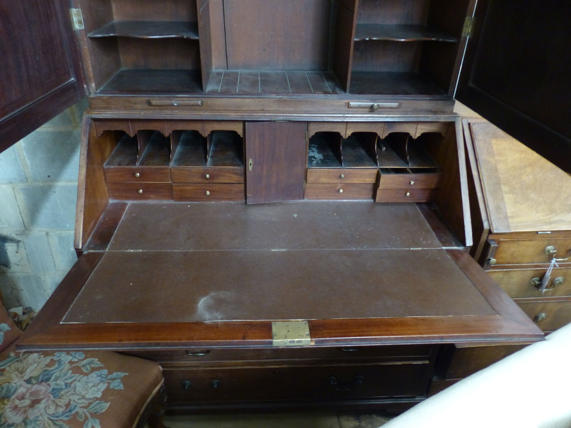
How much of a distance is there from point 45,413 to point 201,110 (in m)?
1.05

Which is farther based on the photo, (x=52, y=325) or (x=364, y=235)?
(x=364, y=235)

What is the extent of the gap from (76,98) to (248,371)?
3.54 ft

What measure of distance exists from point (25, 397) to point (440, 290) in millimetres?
1291

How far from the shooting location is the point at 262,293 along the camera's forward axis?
1229 millimetres

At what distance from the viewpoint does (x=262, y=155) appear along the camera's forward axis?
5.04 feet

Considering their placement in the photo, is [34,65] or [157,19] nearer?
[34,65]

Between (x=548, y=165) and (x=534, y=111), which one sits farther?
(x=548, y=165)

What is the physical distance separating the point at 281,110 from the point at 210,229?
50cm

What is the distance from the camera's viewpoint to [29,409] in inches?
47.3

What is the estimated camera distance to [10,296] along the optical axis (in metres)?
2.30

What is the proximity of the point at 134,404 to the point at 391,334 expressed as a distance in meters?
0.79

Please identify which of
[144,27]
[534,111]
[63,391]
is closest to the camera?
[534,111]

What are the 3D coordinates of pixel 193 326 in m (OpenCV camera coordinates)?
(-0.25, 0.30, 1.12)

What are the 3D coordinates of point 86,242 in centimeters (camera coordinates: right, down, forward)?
(-66, 10, 138)

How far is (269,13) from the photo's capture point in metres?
1.62

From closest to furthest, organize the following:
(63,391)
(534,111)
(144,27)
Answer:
(534,111)
(63,391)
(144,27)

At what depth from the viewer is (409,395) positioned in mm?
1603

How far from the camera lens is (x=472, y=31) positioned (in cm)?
138

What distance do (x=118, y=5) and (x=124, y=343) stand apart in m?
1.25

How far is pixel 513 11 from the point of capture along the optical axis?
44.6 inches

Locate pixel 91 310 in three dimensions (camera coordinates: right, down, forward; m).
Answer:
(-0.54, 0.27, 1.15)

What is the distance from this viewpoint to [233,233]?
148 cm
